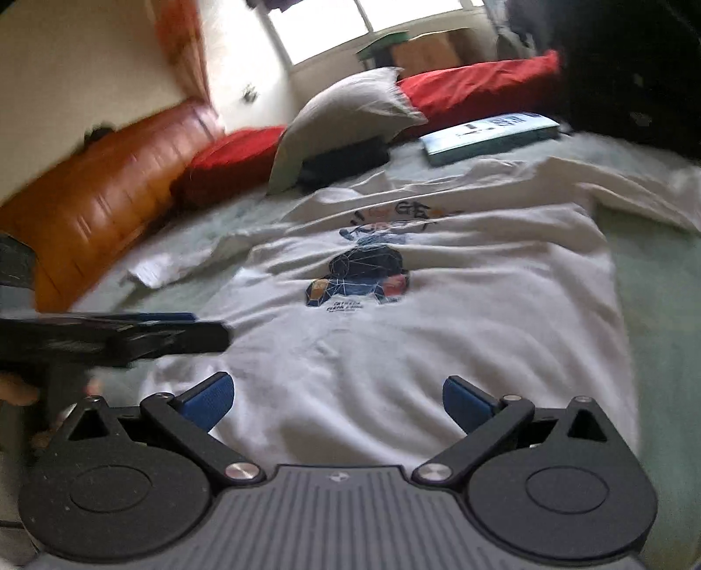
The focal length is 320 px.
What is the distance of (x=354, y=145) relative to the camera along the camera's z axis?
69.5 centimetres

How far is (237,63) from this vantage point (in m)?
1.829

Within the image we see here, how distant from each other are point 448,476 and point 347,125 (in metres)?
0.790

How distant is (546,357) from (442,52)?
1883 mm

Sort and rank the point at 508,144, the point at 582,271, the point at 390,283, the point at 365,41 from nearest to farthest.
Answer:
the point at 582,271, the point at 390,283, the point at 508,144, the point at 365,41

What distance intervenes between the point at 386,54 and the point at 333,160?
56.29 inches

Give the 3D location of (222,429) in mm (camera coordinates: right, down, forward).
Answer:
(-84, 93, 211)

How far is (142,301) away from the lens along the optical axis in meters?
0.545

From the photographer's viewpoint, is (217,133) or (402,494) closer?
(402,494)

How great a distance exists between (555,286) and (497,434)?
0.173m

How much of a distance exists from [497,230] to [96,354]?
30.2cm

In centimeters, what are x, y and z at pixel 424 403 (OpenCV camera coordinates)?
(4.8, 5.7, 17.2)

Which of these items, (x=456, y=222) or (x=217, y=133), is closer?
(x=456, y=222)

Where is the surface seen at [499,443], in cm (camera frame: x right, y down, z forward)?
(3.7, 3.3, 6.3)

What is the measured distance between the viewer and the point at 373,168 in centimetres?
64.5

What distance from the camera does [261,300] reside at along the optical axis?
0.341 meters

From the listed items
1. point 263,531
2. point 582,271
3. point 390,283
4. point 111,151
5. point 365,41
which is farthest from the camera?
point 365,41

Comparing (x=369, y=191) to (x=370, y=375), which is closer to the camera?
(x=370, y=375)

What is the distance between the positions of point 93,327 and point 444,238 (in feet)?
0.925

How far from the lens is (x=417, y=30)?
66.34 inches

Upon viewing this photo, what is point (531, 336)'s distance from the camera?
0.171 m

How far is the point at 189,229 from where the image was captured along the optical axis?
912 mm

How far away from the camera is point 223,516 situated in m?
0.042
